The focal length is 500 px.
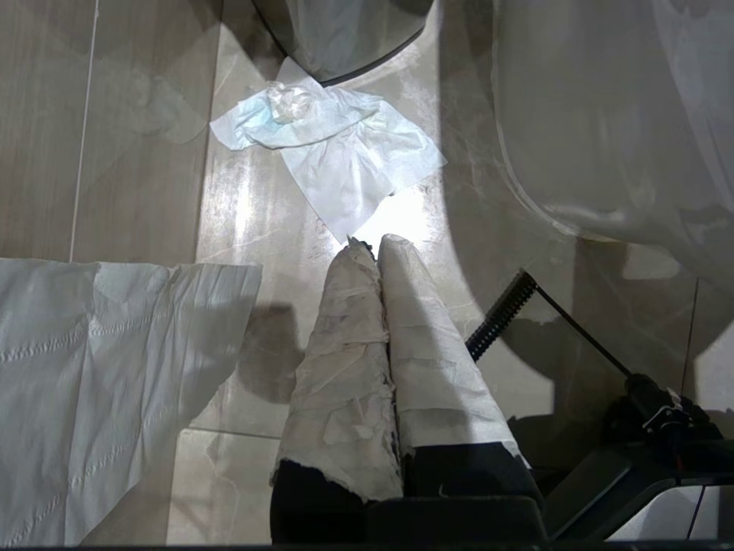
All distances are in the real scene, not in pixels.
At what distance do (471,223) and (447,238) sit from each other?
0.117 ft

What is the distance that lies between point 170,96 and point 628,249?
1.895 ft

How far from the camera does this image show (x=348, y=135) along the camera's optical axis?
2.014ft

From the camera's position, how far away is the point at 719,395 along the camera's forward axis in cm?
66.6

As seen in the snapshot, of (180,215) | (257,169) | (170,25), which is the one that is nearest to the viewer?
(170,25)

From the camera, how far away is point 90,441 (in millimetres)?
162

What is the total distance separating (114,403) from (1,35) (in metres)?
0.21

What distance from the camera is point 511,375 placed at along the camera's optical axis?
64.3 cm

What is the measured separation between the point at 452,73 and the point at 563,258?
0.28 m

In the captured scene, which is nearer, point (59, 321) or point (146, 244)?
point (59, 321)

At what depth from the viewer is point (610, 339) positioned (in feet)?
2.15

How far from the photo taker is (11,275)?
11.4 cm

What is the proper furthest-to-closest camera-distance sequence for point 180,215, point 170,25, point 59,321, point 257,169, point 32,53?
point 257,169, point 180,215, point 170,25, point 32,53, point 59,321

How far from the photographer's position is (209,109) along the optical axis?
607mm

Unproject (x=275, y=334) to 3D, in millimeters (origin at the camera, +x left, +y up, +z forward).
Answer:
(116, -74, 614)

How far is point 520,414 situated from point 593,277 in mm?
199

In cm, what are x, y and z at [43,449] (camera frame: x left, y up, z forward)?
(9.5, -5.1, 13.6)

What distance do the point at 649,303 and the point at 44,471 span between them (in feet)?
2.28

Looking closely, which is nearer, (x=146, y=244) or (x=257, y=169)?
(x=146, y=244)

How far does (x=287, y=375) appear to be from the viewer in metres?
0.61

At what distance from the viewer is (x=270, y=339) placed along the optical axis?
61.3 cm

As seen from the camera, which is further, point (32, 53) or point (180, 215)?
point (180, 215)

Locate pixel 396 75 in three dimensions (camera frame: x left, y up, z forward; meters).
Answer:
(-0.036, 0.256, 0.637)
